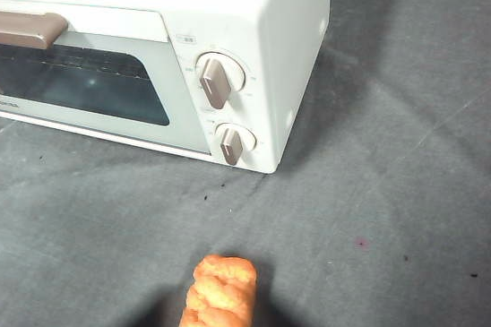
Determine the lateral and vertical displacement of the end effector required to align it with the bread located at x=215, y=322 in the tool frame.
(A) right: 0.3 cm; down: 13.5 cm (B) right: 0.3 cm; up: 13.5 cm
A
Would the hand remain short of the bread located at x=215, y=322 following a 9 cm forward move along its axis?
(A) No (B) Yes
B
